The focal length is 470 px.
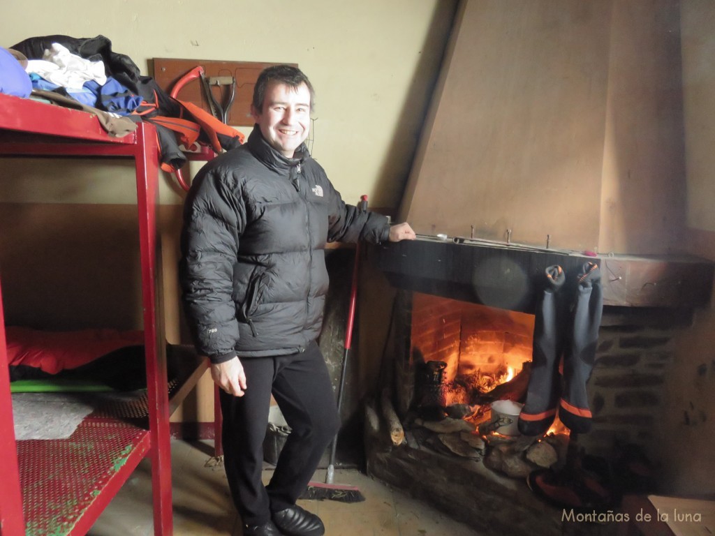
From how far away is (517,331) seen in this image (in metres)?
2.15

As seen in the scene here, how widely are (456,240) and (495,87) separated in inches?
25.7

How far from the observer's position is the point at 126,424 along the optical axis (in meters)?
1.46

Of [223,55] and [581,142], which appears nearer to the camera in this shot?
[581,142]

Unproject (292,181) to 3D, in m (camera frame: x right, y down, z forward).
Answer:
(-0.21, -0.28, 1.52)

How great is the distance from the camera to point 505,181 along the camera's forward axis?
1803 mm

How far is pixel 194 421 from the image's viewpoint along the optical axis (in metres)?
2.42

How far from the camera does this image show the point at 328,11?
212 cm

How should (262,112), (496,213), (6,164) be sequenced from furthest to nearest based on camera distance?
(6,164) → (496,213) → (262,112)

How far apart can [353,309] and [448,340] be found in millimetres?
513

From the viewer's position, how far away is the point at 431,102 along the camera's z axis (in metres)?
2.22

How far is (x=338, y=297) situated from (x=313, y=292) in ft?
2.29

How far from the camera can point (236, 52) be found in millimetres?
2107

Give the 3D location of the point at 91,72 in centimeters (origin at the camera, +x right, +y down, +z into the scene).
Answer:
(-77, -56, 136)

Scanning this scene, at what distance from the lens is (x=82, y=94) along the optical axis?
130cm

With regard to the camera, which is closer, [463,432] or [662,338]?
[662,338]

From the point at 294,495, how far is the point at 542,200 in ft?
4.65

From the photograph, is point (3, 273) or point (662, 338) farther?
point (3, 273)

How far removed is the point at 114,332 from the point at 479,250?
1.62 metres

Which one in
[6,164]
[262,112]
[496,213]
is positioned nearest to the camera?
[262,112]

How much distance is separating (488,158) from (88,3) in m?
1.81

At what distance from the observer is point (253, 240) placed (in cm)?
144

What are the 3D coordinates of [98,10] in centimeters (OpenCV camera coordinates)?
(-111, -110, 202)
